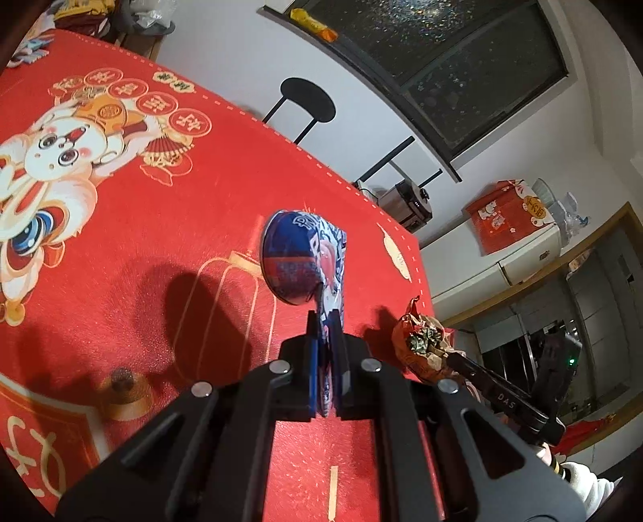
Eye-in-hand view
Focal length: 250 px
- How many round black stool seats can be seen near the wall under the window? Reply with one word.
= One
- Could you estimate how far the blue wrapper at pixel (302, 256) is from the camera in mm? Just the number.
= 120
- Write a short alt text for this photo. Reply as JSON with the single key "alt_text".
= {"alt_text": "A black gripper holds a shiny blue wrapper above a table with a festive red cover, in a room with white walls and a dark window."}
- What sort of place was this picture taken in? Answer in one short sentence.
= It was taken indoors, in a room with white walls and a window.
- What's the camera's distance to pixel (524, 348) in mm? Just the number.
= 2205
- What is the Euclidean distance between pixel (367, 363) and the blue wrapper at pixel (302, 256) in mm? Just the number.
= 60
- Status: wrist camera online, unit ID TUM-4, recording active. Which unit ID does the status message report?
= The unit ID is TUM-4.
